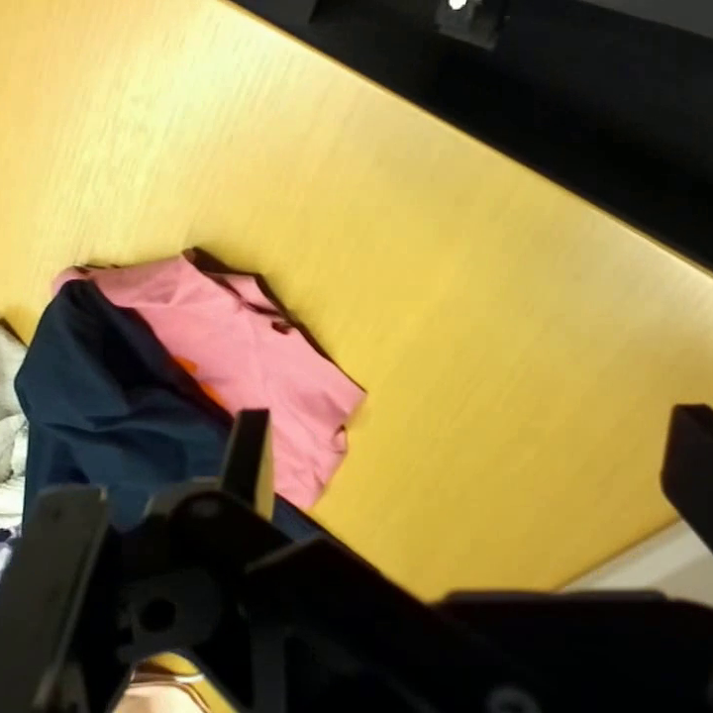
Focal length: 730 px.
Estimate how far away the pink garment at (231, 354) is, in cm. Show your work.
Real size ≈ 20.7 cm
Endpoints: (134, 265), (343, 456)
Size in the image = √((343 − 134)² + (456 − 265)²) = 283 px
Depth = focal length × real size ÷ size in the image = 730 × 20.7 ÷ 283 = 53.4 cm
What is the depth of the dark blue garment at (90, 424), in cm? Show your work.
Real size ≈ 14.0 cm
Endpoints: (25, 484), (168, 354)
Size in the image = √((168 − 25)² + (484 − 354)²) = 193 px
Depth = focal length × real size ÷ size in the image = 730 × 14.0 ÷ 193 = 53.0 cm
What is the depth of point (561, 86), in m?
1.070
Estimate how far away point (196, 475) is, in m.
0.518
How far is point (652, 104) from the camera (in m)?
1.036
